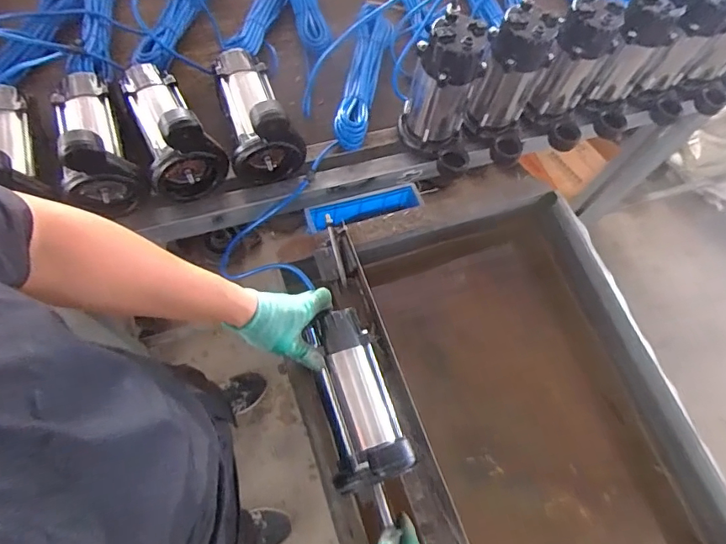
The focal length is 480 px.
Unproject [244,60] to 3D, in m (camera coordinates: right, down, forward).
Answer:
(-0.209, -0.373, 0.845)

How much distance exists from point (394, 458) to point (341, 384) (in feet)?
0.44

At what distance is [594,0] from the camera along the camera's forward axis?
0.79 m

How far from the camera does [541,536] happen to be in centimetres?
87.9

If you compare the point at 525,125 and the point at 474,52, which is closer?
the point at 474,52

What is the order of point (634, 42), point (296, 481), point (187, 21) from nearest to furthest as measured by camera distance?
point (634, 42)
point (187, 21)
point (296, 481)

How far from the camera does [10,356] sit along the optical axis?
0.869 ft

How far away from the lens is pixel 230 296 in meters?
0.56

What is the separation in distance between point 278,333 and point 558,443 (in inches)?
24.56

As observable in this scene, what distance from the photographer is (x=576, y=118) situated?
39.10 inches

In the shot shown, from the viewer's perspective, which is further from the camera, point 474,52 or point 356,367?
point 474,52

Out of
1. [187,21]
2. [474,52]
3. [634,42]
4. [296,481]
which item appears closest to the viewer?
[474,52]

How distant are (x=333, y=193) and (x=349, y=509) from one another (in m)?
0.52

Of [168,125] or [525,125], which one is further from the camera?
[525,125]

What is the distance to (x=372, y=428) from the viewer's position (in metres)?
0.62

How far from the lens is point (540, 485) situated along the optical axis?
2.976 ft

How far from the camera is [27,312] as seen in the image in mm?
300

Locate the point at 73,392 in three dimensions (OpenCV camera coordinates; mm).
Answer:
(-185, 77, 307)

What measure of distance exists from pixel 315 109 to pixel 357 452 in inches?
24.44

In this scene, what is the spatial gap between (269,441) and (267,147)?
0.97 metres

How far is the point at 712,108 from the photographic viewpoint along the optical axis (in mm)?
1042

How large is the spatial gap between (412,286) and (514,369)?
0.949ft

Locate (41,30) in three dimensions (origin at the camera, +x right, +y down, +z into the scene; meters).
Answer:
(-0.567, -0.426, 0.847)
